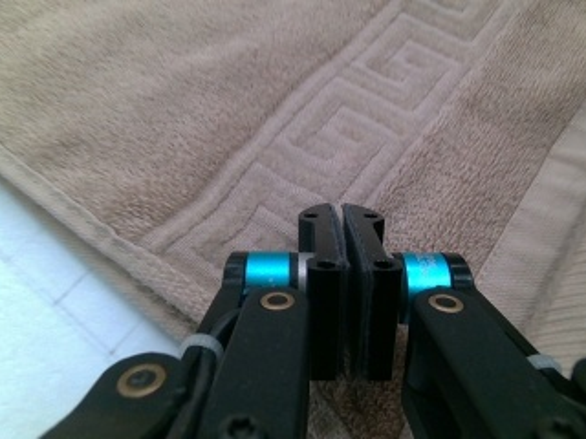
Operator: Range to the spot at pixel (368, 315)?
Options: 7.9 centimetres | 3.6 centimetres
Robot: 7.9 centimetres
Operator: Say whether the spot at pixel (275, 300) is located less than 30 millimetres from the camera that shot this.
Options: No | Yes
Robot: No
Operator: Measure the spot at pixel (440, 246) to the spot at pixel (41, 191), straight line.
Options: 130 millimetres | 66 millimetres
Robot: 130 millimetres
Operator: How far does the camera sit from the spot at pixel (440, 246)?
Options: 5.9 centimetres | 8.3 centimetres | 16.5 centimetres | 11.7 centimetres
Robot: 11.7 centimetres
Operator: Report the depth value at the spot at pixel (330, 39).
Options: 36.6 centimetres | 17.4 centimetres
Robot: 17.4 centimetres
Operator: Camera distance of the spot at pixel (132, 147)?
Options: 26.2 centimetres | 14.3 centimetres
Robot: 14.3 centimetres
